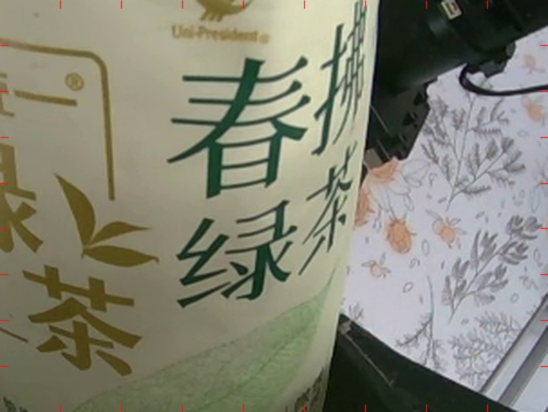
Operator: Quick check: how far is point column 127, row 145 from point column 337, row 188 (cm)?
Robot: approx. 3.0 centimeters
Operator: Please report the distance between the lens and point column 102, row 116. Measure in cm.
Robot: approx. 7.1 centimeters
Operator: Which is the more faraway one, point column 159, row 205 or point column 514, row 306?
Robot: point column 514, row 306
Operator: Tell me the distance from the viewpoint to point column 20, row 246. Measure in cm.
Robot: approx. 8.1 centimeters
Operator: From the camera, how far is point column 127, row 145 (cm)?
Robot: approx. 7.3 centimeters
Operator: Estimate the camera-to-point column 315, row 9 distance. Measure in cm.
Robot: approx. 7.3 centimeters
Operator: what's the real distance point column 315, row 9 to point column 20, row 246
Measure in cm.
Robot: approx. 4.3 centimeters
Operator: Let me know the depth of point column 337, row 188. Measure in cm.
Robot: approx. 9.1 centimeters
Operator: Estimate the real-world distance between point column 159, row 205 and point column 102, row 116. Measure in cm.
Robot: approx. 1.2 centimeters
